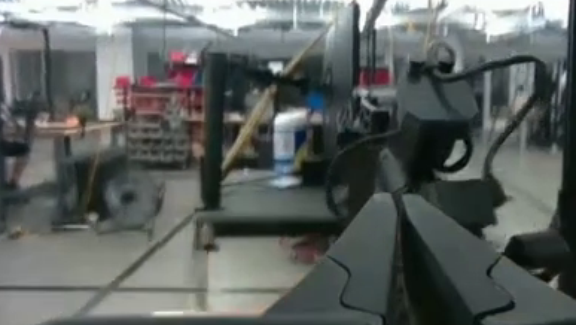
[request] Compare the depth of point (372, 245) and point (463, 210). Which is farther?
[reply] point (463, 210)
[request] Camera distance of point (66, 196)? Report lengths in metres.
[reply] around 3.88 meters
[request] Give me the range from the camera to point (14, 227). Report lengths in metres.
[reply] around 3.91 meters
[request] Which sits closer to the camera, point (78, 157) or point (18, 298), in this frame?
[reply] point (18, 298)
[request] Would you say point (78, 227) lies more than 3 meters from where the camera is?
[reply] yes
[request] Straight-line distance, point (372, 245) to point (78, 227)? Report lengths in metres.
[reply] around 4.16 meters
